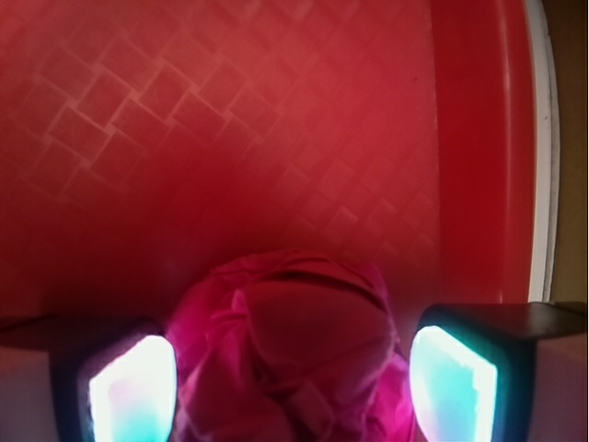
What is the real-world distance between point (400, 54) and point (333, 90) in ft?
0.08

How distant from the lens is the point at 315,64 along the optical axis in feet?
0.26

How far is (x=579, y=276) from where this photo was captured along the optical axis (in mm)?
105

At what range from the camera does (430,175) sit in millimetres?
92

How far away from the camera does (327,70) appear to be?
0.261 feet

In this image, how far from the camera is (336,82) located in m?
0.08

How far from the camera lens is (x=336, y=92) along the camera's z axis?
81 millimetres

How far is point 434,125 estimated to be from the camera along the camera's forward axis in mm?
90

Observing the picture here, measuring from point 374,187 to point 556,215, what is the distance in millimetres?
80

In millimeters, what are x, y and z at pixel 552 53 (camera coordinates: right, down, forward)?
(97, -61, 94)

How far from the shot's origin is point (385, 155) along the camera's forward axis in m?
0.09

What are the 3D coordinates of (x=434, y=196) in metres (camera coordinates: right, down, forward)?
(0.049, -0.009, 0.094)

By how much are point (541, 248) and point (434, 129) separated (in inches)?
2.64

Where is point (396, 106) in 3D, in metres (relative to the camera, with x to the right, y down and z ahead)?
(0.034, -0.034, 0.086)

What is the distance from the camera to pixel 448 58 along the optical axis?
8.3 cm

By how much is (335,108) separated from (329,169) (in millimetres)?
17

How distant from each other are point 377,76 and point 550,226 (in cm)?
9.0
